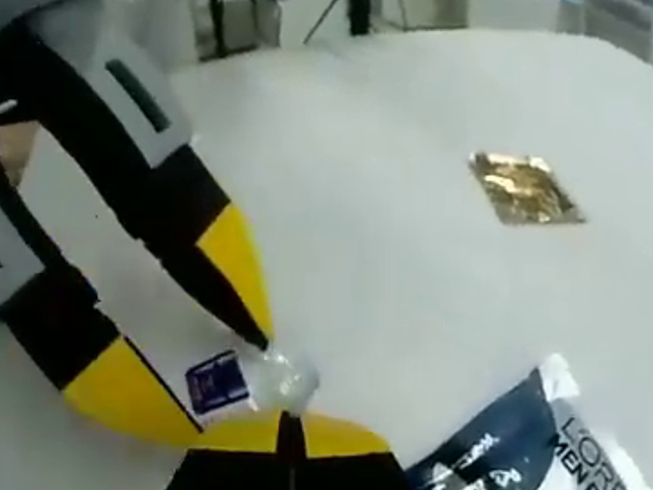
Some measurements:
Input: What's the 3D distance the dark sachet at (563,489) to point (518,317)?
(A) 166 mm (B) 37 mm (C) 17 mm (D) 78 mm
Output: D
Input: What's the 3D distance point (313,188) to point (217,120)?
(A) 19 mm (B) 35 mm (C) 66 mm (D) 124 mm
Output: D
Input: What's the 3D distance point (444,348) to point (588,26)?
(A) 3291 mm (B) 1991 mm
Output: B
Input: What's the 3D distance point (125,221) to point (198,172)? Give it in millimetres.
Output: 27 mm
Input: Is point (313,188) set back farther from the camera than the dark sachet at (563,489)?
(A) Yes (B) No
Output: A
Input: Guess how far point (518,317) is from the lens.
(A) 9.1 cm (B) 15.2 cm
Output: B
